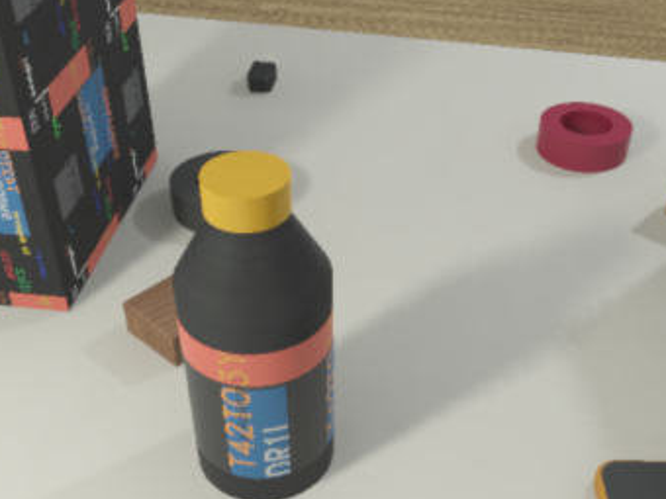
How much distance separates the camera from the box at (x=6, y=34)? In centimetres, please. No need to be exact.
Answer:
37 cm
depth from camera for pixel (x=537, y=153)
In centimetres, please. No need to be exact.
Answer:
57 cm
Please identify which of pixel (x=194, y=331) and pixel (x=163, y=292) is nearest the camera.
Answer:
pixel (x=194, y=331)
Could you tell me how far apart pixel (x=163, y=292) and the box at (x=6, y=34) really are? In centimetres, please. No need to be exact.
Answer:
13 cm
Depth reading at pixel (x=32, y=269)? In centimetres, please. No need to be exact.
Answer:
43 cm
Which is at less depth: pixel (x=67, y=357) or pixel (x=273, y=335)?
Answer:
pixel (x=273, y=335)
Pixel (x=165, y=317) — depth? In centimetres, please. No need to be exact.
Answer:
41 cm
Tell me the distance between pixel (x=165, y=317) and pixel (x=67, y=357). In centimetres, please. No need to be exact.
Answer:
5 cm
